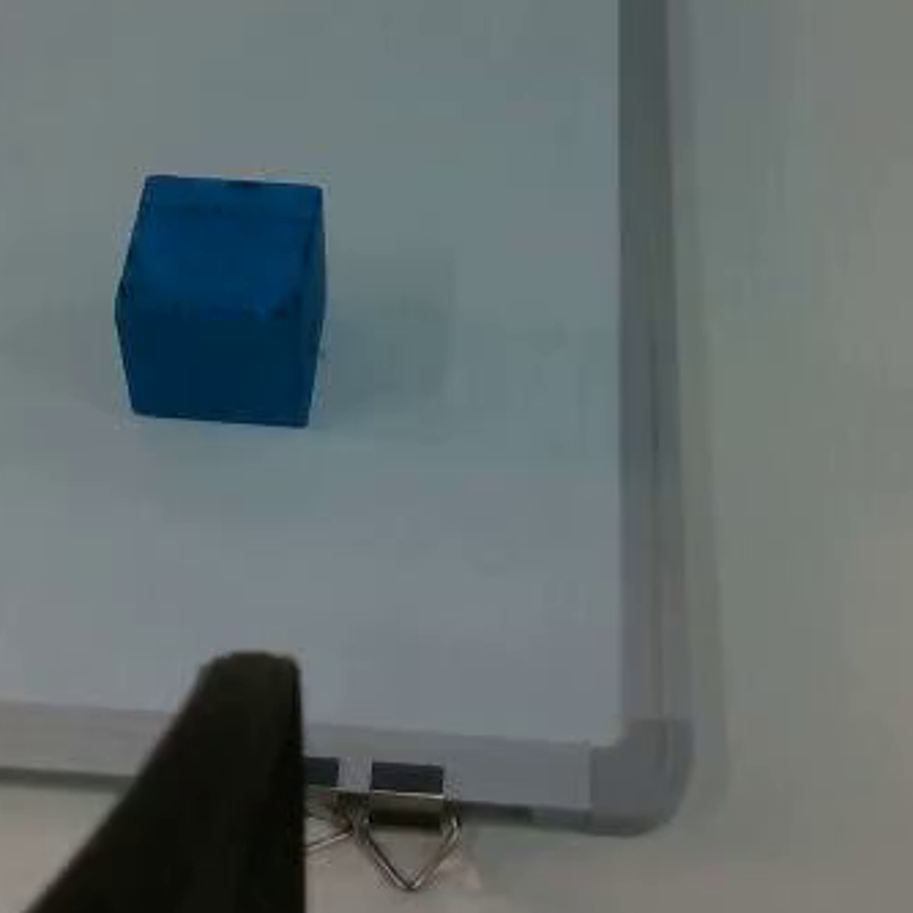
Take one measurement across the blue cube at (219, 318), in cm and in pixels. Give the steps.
Actual size ≈ 6.8 cm
Edges: (212, 422), (229, 182)
Apparent size = √((229 − 212)² + (422 − 182)²) = 241 px
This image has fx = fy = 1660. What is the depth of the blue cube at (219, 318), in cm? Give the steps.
Distance from the camera = focal length × actual size / apparent size = 1660 × 6.8 / 241 = 46.8 cm
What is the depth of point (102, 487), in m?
0.459
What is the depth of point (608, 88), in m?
0.558
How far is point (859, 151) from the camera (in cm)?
54.2
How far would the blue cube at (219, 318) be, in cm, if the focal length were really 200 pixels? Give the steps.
Distance from the camera = focal length × actual size / apparent size = 200 × 6.8 / 241 = 5.6 cm
